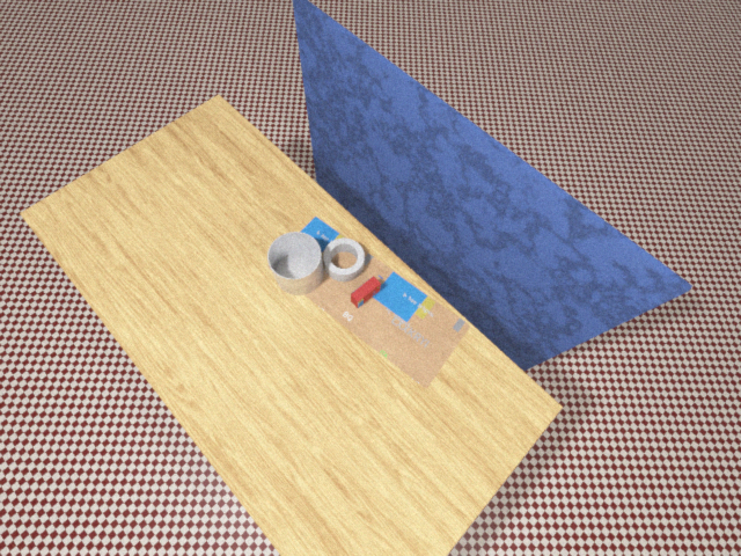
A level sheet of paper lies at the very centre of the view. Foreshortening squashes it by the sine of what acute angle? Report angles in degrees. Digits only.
66

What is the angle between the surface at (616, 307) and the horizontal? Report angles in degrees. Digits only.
90

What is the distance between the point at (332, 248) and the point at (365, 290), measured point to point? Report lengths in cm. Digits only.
15.2

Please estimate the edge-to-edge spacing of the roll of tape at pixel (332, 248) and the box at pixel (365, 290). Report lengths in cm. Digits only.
4.2

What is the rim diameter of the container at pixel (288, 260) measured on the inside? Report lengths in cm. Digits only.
12.8

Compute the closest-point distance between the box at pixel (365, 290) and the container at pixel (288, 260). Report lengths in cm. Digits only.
9.7

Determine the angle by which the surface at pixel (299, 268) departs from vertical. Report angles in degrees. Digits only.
90

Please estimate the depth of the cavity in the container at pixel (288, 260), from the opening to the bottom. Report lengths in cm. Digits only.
10.4

